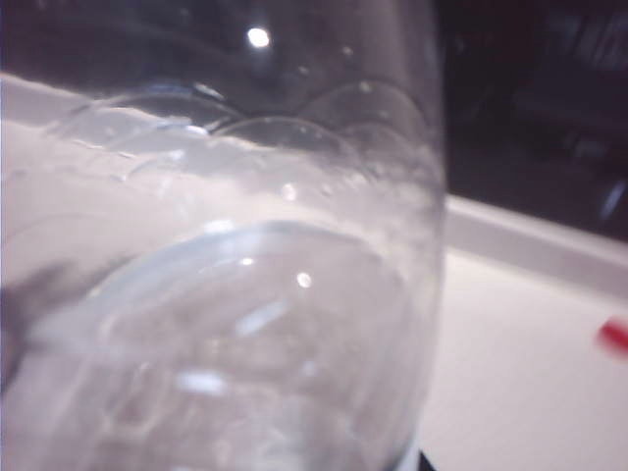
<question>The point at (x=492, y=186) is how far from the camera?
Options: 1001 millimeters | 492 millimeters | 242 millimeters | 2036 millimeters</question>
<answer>492 millimeters</answer>
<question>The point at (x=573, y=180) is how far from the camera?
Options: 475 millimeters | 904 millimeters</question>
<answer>475 millimeters</answer>
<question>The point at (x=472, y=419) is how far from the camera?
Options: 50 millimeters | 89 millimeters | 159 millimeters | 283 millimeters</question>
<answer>283 millimeters</answer>
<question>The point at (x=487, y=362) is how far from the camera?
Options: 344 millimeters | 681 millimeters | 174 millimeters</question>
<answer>344 millimeters</answer>
